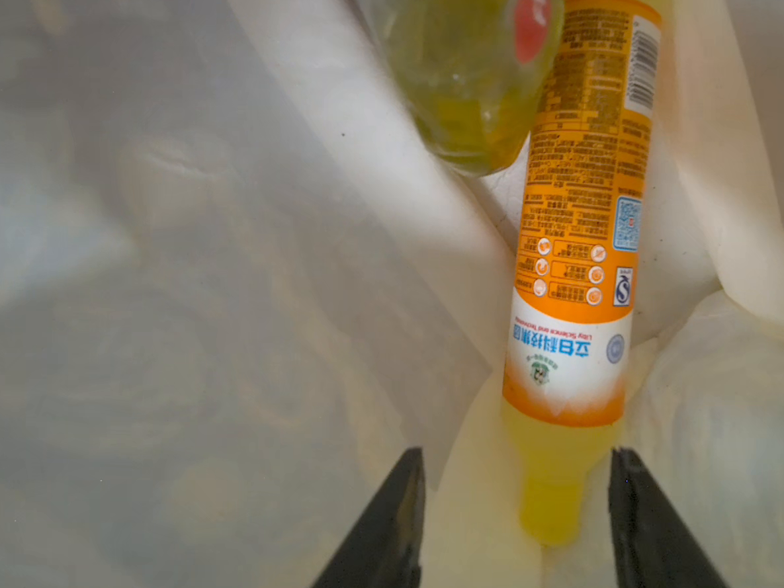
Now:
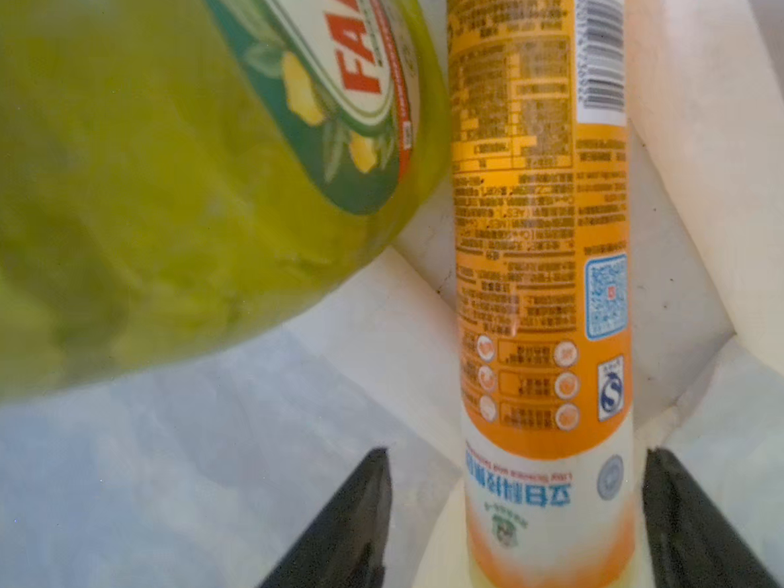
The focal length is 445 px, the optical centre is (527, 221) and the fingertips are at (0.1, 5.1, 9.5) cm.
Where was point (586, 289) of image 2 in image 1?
[616, 215]
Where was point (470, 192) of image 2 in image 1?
[547, 144]
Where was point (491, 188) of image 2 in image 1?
[564, 141]
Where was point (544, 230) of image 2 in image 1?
[595, 171]
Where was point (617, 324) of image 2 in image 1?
[632, 245]
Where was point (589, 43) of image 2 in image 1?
[637, 61]
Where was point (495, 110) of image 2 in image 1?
[574, 92]
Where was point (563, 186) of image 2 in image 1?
[610, 145]
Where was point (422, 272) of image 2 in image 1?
[489, 211]
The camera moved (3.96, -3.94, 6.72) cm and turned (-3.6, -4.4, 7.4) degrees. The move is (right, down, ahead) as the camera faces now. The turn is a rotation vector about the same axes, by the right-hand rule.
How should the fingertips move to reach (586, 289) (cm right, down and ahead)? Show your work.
Same point in image 1: (616, 215)
Lens distortion: small
Without the rotation = (616, 215) rotated by (3.6, 4.4, -7.4) degrees = (649, 173)
Disparity in y = 173 - 289 = -116 px
Pixels from centre = 173 - 221 = -48 px
Depth = (focal length * move down - pixels from centre * move ahead) / disparity = (445 * (-3.94) - (-48) * 6.72) / (-116) = (-1753.3 - (-322.56)) / (-116) = -1430.74 / (-116) = 12.3 cm
Right of the camera = (x - centre x) * depth / focal length = (586 - 527) * 12.3 / 445 = 1.6 cm
Down from the camera = (y - centre y) * depth / focal length = (289 - 221) * 12.3 / 445 = 1.9 cm
Offset = (right, down, depth) - fingertips = (1.6, 1.9, 12.3) - (0.1, 5.1, 9.5) = (1.5, -3.2, 2.8) cm
Would closing now pinch that exact spot? no
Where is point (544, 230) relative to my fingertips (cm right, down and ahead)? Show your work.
Same point in image 1: (595, 171)
Lens distortion: small
Without the rotation = (595, 171) rotated by (3.6, 4.4, -7.4) degrees = (622, 131)
Disparity in y = 131 - 230 = -99 px
Pixels from centre = 131 - 221 = -90 px
Depth = (focal length * move down - pixels from centre * move ahead) / disparity = (445 * (-3.94) - (-90) * 6.72) / (-99) = (-1753.3 - (-604.8)) / (-99) = -1148.5 / (-99) = 11.6 cm
Right of the camera = (x - centre x) * depth / focal length = (544 - 527) * 11.6 / 445 = 0.4 cm
Down from the camera = (y - centre y) * depth / focal length = (230 - 221) * 11.6 / 445 = 0.2 cm
Offset = (right, down, depth) - fingertips = (0.4, 0.2, 11.6) - (0.1, 5.1, 9.5) = (0.3, -4.9, 2.1) cm
Would closing now pinch that exact spot? no
